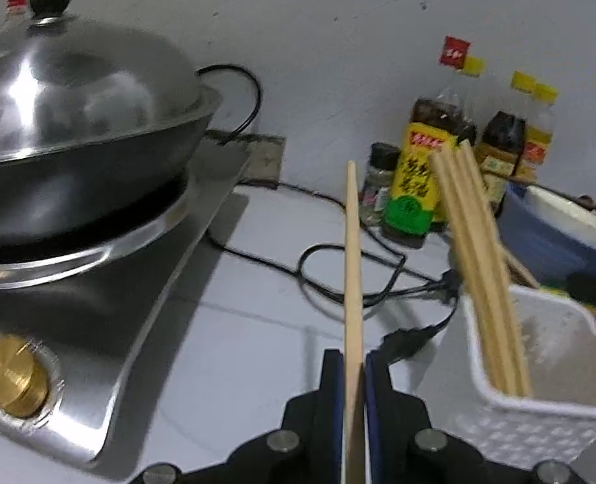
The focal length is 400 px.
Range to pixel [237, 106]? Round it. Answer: 54 cm.
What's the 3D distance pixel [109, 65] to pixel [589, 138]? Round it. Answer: About 65 cm apart.
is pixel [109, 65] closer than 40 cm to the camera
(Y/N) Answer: Y
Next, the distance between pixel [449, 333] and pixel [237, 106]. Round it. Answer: They're about 43 cm apart.
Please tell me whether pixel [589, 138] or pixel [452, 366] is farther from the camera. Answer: It would be pixel [589, 138].
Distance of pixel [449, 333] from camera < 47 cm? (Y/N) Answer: Y
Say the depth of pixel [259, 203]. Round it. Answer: About 54 cm from the camera.
